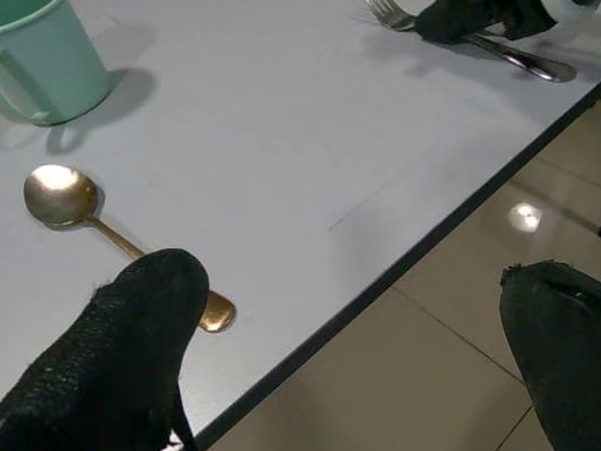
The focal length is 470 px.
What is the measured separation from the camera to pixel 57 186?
0.295 meters

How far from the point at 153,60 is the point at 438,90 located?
247 millimetres

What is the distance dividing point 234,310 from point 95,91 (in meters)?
0.238

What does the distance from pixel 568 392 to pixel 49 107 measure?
39.2cm

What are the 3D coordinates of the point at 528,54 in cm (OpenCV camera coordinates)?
(16.2, -12.1, 32.9)

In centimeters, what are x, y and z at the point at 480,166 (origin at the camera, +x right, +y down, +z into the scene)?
(10.6, -3.5, 27.4)

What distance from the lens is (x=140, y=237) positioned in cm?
27.7

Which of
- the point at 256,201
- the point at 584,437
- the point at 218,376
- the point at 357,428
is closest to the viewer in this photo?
the point at 584,437

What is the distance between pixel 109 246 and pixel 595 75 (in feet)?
1.078

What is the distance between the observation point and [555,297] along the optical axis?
8.2 centimetres

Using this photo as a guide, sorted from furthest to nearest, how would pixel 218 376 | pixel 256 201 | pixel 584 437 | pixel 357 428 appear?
pixel 357 428, pixel 256 201, pixel 218 376, pixel 584 437

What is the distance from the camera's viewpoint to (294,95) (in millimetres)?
346

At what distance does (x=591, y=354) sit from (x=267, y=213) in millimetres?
217

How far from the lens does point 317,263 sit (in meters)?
0.249

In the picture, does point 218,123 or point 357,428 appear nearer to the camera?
point 218,123

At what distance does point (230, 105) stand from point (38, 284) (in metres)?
0.177

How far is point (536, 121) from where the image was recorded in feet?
0.943

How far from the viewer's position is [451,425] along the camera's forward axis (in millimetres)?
835

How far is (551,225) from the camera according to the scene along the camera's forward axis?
1075 mm

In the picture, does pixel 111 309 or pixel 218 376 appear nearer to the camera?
pixel 111 309

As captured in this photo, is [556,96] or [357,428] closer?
[556,96]

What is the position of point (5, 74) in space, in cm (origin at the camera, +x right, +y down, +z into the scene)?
(-20.9, -10.7, 33.7)

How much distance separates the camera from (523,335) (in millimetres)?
89
